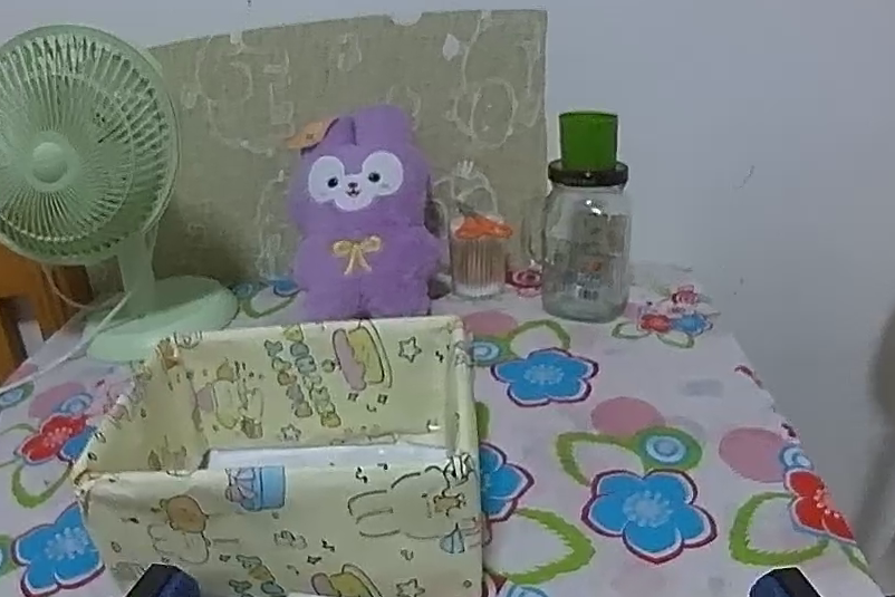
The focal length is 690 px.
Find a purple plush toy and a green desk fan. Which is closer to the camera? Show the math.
Purple plush toy: pixel (363, 224), depth ≈ 60.9 cm
Green desk fan: pixel (73, 174), depth ≈ 47.4 cm
Depths: 47.4 < 60.9
Closer to the camera: green desk fan
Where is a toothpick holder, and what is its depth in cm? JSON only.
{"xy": [479, 253], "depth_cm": 66.1}
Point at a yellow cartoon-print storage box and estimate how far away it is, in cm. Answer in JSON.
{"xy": [300, 521], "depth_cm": 29.7}
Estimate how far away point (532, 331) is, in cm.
61.5
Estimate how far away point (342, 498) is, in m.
0.292
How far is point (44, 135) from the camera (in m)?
0.451
